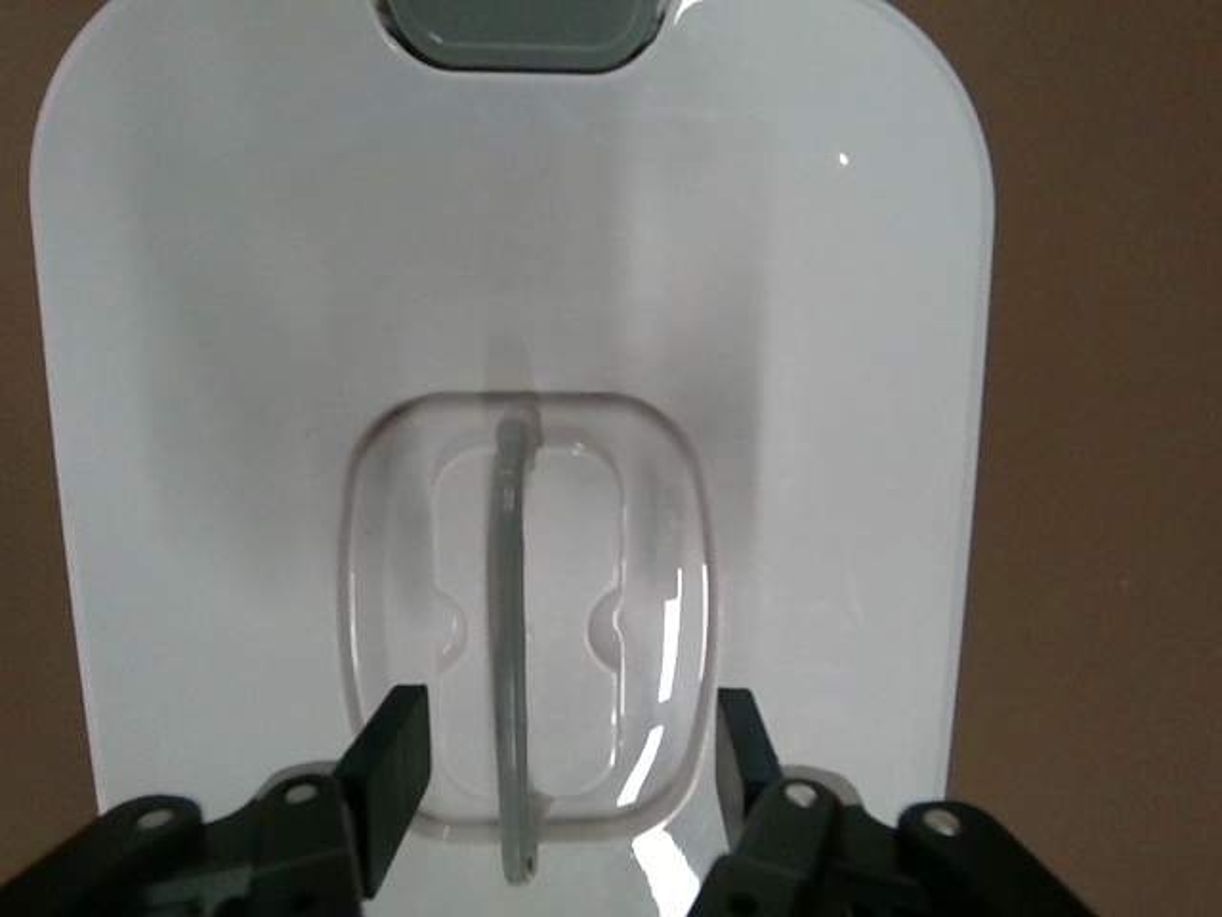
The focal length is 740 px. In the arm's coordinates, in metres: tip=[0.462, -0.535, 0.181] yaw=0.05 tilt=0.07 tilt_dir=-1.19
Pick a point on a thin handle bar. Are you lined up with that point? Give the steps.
Thin handle bar: at (506, 652)
Going straight down, the gripper lands at: (575, 683)
Gap right in the picture ≈ -0.018 m
Gap up in the picture ≈ 0.010 m
Picture right, in the arm's axes = (cos(yaw), sin(yaw)) = (cos(0.05), sin(0.05)) = (0.999, 0.050)
Picture up, in the arm's axes = (-sin(yaw), cos(yaw)) = (-0.050, 0.999)
Move = gap right × picture right + gap up × picture up = -0.018 × (0.999, 0.050) + 0.010 × (-0.050, 0.999) = (-0.018, 0.009) m
Goal = tip + move = (0.462, -0.535) + (-0.018, 0.009) = (0.444, -0.526) m
Distance to move = √((-0.018)² + 0.009²) = 0.02012 m
Lined up (within 0.02 m)? 0.02012 ≥ 0.02, so no
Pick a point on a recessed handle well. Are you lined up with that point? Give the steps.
Recessed handle well: at (659, 575)
Going straight down, the gripper lands at: (575, 683)
Gap right in the picture ≈ 0.022 m
Gap up in the picture ≈ 0.029 m
Picture right, in the arm's axes = (cos(yaw), sin(yaw)) = (cos(0.05), sin(0.05)) = (0.999, 0.050)
Picture up, in the arm's axes = (-sin(yaw), cos(yaw)) = (-0.050, 0.999)
Move = gap right × picture right + gap up × picture up = 0.022 × (0.999, 0.050) + 0.029 × (-0.050, 0.999) = (0.021, 0.030) m
Goal = tip + move = (0.462, -0.535) + (0.021, 0.030) = (0.483, -0.505) m
Distance to move = √(0.021² + 0.030²) = 0.037 m
Lined up (within 0.02 m)? 0.037 ≥ 0.02, so no
